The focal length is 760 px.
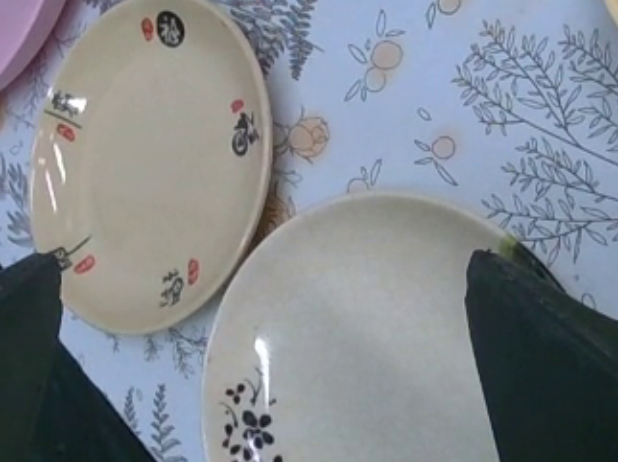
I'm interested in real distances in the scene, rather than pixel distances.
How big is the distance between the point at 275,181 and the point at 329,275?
48 millimetres

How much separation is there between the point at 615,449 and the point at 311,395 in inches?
7.72

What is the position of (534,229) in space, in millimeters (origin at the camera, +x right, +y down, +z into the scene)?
(71, -1, 242)

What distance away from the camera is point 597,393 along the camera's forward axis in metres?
0.095

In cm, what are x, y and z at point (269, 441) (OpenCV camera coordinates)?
(-1.5, 7.9, 28.8)

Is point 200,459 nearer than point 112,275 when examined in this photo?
Yes

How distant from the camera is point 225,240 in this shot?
30.3 cm

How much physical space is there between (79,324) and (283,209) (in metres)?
0.131

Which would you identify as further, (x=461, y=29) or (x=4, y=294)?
(x=461, y=29)

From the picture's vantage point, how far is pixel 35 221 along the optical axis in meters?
0.366

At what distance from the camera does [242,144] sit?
30.6 cm

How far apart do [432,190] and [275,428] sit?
0.350ft

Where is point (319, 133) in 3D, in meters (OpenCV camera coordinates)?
(0.004, -0.038, 0.291)

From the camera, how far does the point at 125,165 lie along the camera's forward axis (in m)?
0.349

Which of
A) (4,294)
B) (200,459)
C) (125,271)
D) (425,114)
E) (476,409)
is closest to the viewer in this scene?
(4,294)

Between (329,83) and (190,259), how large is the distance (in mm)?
95

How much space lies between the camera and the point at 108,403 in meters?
0.351

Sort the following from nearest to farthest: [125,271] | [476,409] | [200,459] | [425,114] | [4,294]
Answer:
[4,294] < [476,409] < [425,114] < [200,459] < [125,271]

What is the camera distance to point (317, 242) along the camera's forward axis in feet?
0.900

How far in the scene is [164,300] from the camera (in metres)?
0.320

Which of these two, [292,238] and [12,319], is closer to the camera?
[12,319]

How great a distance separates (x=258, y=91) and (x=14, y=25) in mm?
196

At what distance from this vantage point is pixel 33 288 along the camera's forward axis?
0.132 m
